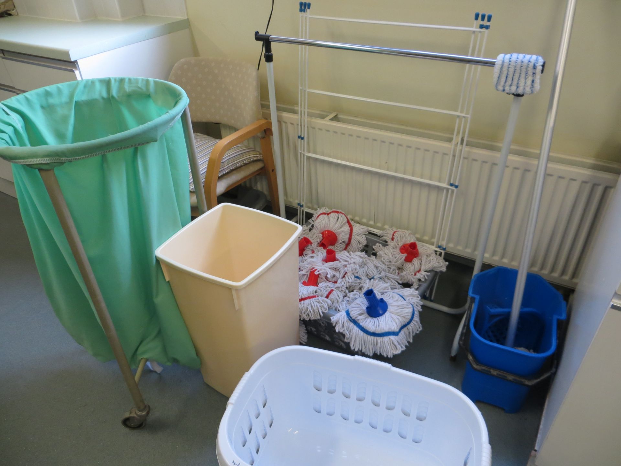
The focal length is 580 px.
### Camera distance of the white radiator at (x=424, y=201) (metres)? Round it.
2.5 m

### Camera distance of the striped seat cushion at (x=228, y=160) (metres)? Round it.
2.6 m

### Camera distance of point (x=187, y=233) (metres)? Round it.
2.0 m

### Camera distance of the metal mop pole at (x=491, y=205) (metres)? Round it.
2.0 m

